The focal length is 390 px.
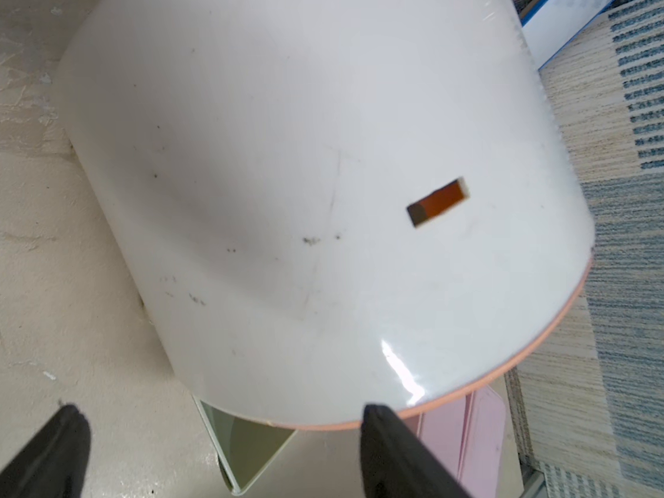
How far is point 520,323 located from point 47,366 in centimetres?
27.1

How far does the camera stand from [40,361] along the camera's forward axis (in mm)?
236

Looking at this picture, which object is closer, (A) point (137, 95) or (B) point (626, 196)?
(A) point (137, 95)

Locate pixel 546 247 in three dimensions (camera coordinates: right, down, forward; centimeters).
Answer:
(7.1, -0.2, 16.4)

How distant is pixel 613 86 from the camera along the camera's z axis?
2.087 ft

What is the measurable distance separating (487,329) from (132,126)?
13.8 cm

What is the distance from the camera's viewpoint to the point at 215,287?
0.144 metres

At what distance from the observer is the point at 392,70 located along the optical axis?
0.126 meters

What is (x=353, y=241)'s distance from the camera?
132mm

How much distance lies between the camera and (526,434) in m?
0.809

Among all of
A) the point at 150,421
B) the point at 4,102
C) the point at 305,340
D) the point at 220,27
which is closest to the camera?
the point at 220,27

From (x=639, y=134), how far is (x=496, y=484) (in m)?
0.471

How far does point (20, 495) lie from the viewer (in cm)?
6.0

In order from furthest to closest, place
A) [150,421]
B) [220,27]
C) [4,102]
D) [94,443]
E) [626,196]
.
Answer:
[626,196] → [150,421] → [94,443] → [4,102] → [220,27]

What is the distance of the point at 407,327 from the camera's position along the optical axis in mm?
142

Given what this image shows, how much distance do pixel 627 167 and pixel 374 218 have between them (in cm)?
64.4

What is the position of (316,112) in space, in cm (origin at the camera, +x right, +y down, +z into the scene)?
(-0.5, -3.9, 12.1)

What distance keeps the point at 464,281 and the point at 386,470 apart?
0.068 metres

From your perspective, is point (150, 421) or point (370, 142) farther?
point (150, 421)

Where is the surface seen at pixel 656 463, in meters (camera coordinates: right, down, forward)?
(0.417, 0.262, 0.703)

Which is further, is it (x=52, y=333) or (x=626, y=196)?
(x=626, y=196)

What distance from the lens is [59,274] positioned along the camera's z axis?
0.805 ft

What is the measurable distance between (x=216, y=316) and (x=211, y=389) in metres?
0.039
